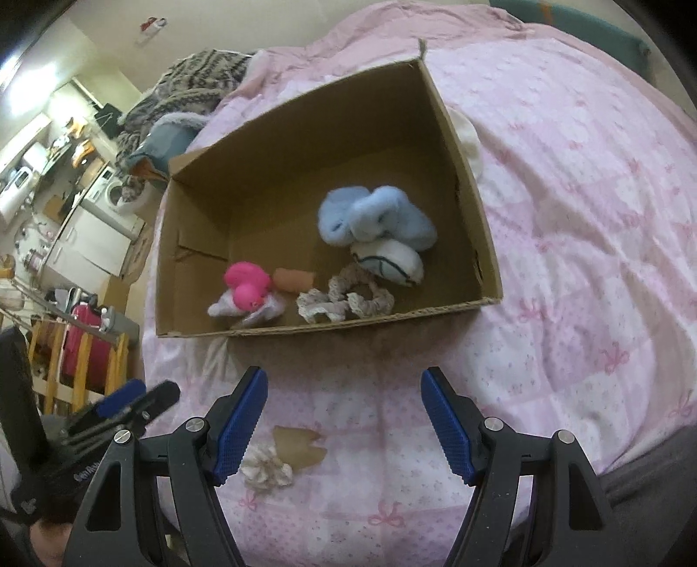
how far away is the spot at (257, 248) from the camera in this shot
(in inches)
11.8 in.

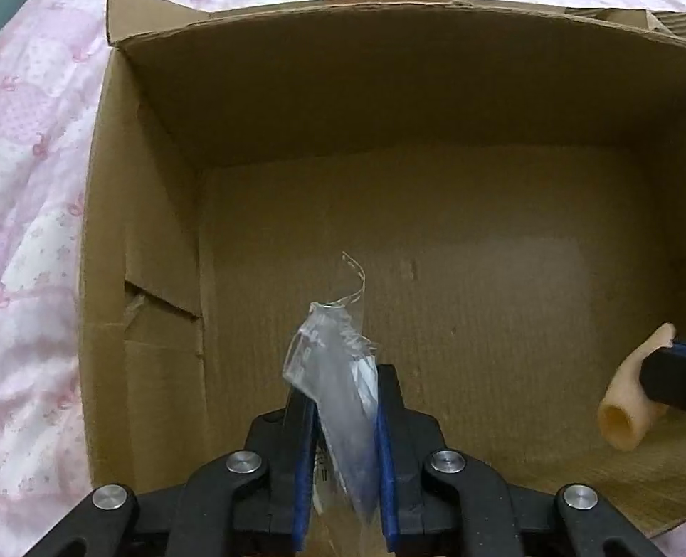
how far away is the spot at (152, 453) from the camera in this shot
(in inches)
5.1 in.

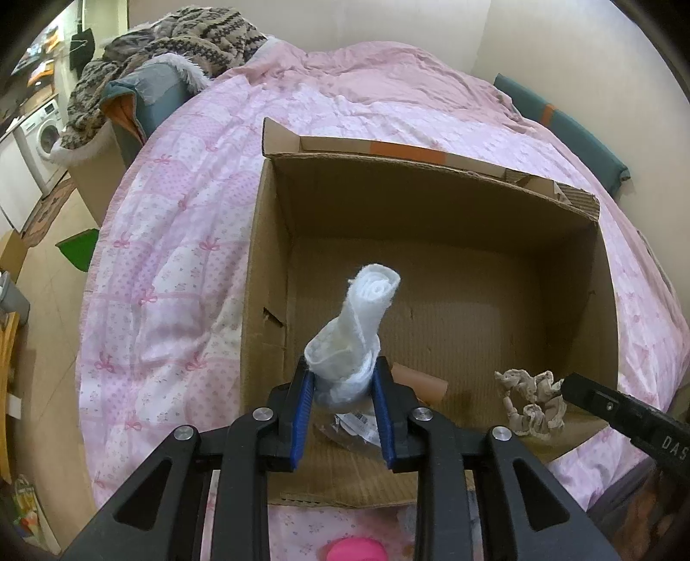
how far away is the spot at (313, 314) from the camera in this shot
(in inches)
8.5 in.

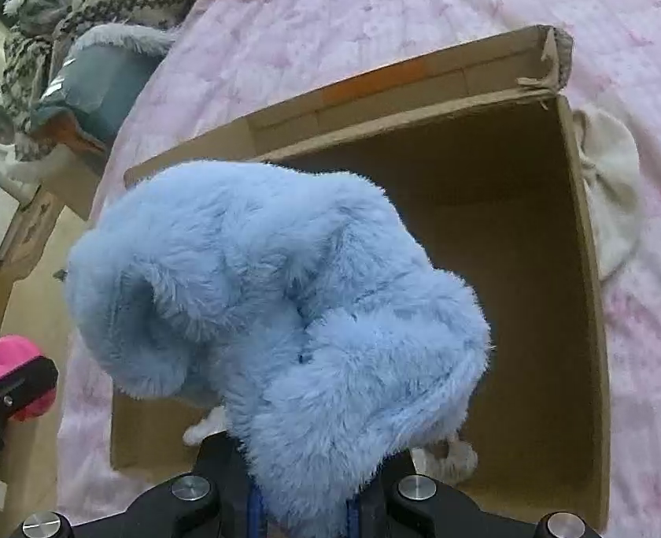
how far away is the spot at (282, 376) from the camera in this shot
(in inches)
3.6 in.

